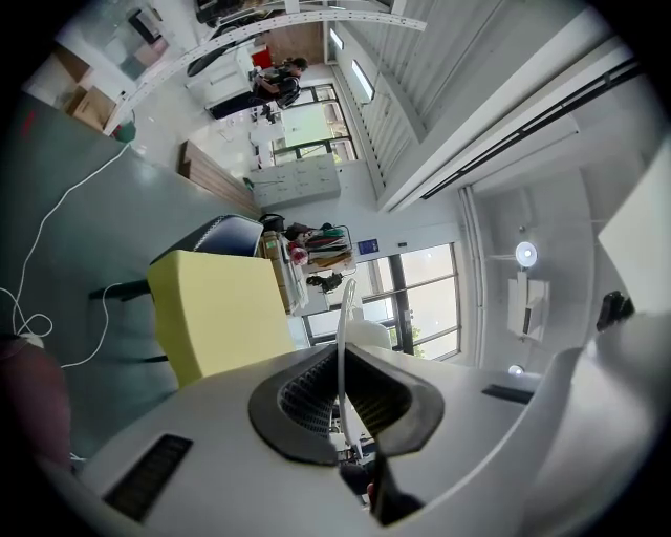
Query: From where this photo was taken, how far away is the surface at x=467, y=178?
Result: around 279.8cm
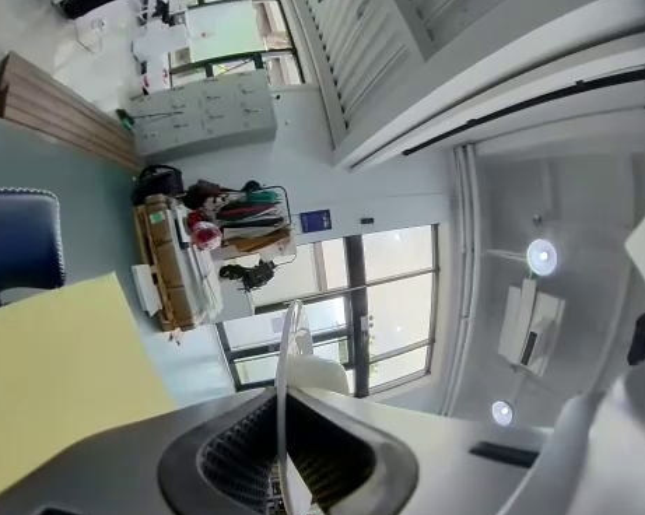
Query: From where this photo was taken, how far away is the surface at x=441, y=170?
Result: around 376.8cm
